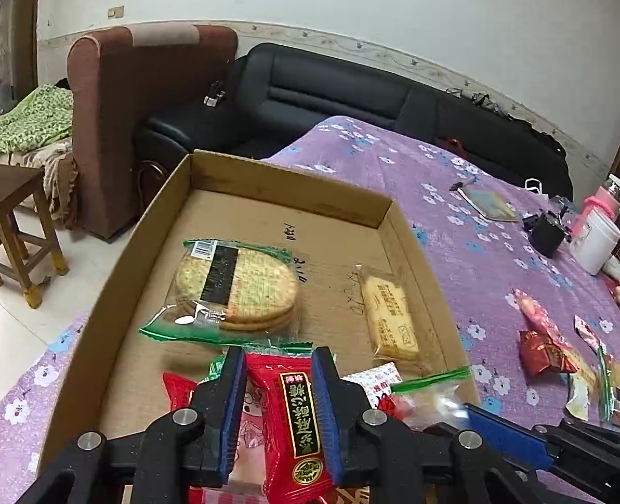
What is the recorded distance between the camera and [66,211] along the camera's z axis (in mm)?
1096

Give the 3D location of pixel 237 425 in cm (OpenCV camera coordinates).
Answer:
(-2.1, 5.2, 8.4)

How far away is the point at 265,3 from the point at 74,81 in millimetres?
1129

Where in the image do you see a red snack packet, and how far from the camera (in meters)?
[293,426], 0.110 meters

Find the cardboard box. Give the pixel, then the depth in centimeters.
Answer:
[157,220], 20.8 centimeters

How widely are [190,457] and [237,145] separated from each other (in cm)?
141.2

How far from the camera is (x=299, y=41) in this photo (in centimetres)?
146.4

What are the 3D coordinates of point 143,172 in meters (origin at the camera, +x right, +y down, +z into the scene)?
(-0.688, -0.345, 1.177)

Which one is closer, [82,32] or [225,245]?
[225,245]

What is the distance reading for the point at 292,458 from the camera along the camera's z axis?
10.5cm

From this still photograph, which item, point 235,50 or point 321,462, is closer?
point 321,462

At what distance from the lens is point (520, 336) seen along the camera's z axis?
0.786 ft

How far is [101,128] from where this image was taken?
35.82 inches

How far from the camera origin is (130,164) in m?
1.141

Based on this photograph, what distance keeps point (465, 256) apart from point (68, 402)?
0.372 m

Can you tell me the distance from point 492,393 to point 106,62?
1245 mm

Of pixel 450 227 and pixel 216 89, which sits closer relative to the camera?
pixel 450 227

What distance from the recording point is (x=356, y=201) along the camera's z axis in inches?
12.06

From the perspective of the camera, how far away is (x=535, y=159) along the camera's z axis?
127.9 centimetres
